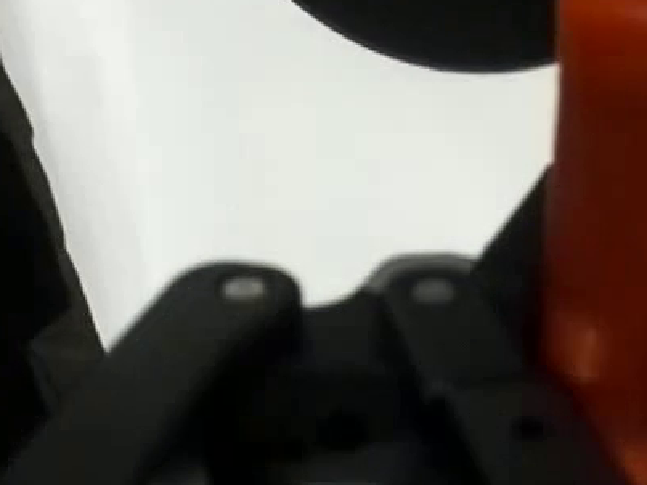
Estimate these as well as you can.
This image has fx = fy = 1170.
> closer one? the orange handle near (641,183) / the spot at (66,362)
orange handle near (641,183)
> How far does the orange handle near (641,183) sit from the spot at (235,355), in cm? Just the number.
4.9
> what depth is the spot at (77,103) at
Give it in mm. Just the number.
536
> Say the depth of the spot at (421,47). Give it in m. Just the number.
0.326
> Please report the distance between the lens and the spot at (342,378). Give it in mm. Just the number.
125
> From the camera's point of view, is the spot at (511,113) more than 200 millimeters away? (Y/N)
Y
